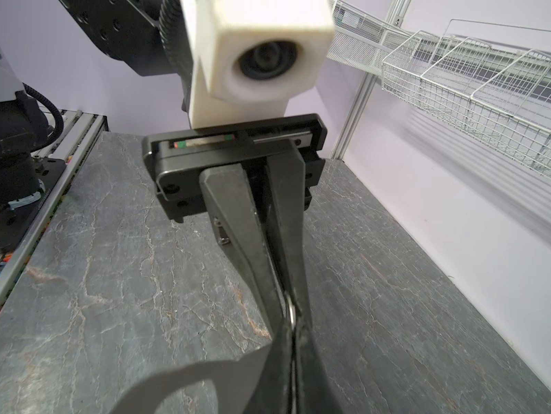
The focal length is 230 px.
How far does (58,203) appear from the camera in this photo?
0.394 m

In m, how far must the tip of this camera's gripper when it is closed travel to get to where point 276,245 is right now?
0.035

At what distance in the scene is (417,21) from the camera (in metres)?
0.566

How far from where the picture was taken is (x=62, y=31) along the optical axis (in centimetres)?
51.3

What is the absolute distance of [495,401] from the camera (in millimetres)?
314

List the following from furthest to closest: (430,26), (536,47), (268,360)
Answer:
1. (430,26)
2. (536,47)
3. (268,360)

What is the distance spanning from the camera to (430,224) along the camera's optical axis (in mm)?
558

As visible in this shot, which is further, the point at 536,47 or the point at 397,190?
the point at 397,190

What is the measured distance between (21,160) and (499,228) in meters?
0.789

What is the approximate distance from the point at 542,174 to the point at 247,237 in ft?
1.368

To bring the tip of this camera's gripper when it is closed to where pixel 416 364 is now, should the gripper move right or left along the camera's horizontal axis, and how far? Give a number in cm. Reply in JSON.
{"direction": "right", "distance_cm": 19.7}

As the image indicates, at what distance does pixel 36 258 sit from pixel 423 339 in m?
0.552

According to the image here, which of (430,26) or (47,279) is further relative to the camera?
(430,26)

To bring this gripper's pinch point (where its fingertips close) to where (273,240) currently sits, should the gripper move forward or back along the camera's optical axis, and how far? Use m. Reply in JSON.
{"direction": "forward", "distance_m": 0.019}

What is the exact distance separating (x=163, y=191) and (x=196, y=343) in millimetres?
234

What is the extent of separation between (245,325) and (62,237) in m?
0.276

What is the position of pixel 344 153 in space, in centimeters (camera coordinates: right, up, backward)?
(26.5, 18.9, -85.7)

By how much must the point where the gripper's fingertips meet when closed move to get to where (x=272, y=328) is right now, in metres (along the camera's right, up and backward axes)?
(-0.007, -0.003, -0.010)

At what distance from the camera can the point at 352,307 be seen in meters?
0.372

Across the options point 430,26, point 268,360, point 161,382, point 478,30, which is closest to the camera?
point 268,360

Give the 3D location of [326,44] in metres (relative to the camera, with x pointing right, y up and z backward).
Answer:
(0.014, 0.041, -0.060)

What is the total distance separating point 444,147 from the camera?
53.5cm

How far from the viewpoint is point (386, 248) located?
1.673ft

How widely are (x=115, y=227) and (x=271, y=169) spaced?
358mm

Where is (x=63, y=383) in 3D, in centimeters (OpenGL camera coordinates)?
(-19.5, -15.3, -23.5)

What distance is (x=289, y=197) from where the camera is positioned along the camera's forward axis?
4.52 inches

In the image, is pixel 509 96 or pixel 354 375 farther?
pixel 509 96
